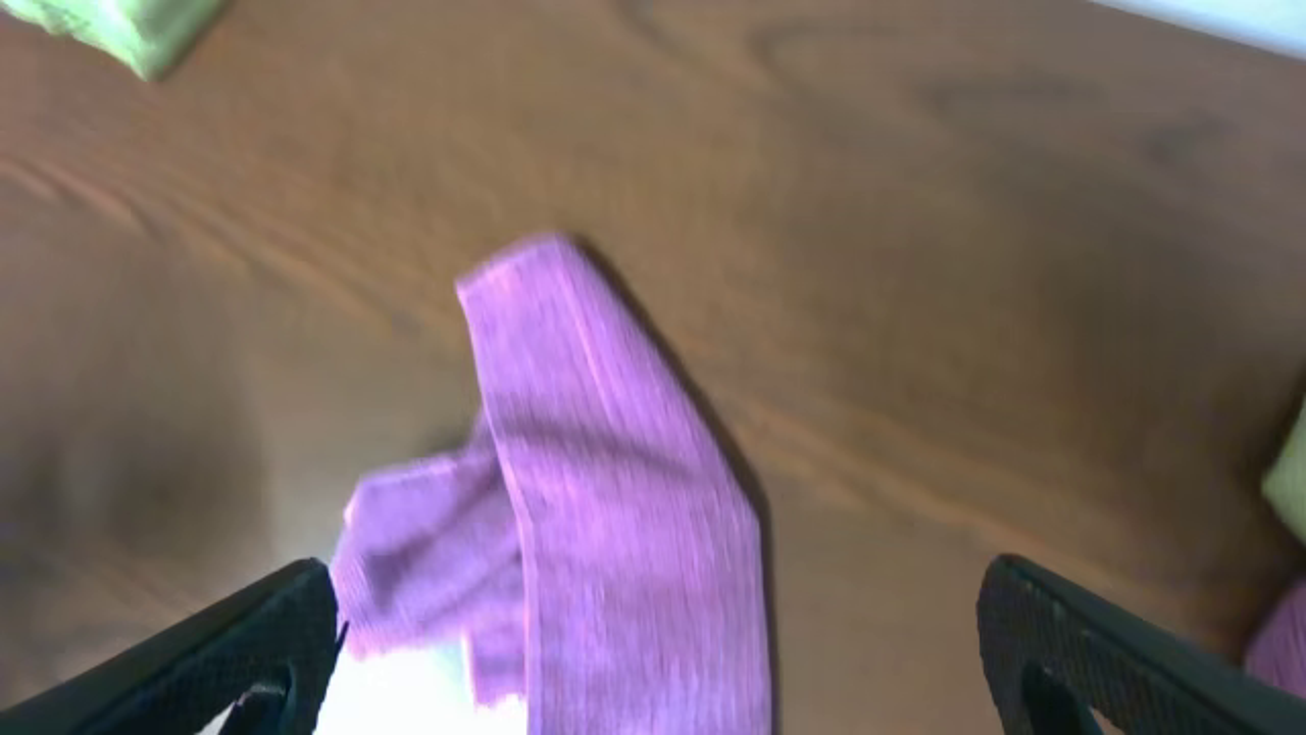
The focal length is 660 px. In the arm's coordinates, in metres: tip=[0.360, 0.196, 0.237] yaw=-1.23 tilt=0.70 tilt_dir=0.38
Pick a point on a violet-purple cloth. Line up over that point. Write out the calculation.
Violet-purple cloth: pixel (556, 544)
Where the gripper would land: (662, 564)
Error right in the image ≈ -0.054 m
Error up in the image ≈ 0.010 m
Image right, in the arm's axes = (cos(yaw), sin(yaw)) = (cos(-1.23), sin(-1.23)) = (0.334, -0.942)
Image up, in the arm's axes = (-sin(yaw), cos(yaw)) = (0.942, 0.334)
Move = error right × image right + error up × image up = -0.054 × (0.334, -0.942) + 0.010 × (0.942, 0.334) = (-0.009, 0.054) m
Target = tip + move = (0.360, 0.196) + (-0.009, 0.054) = (0.351, 0.250) m
Distance to move = √((-0.009)² + 0.054²) = 0.055 m
Lined up to begin with (within 0.02 m)? 0.055 ≥ 0.02, so no
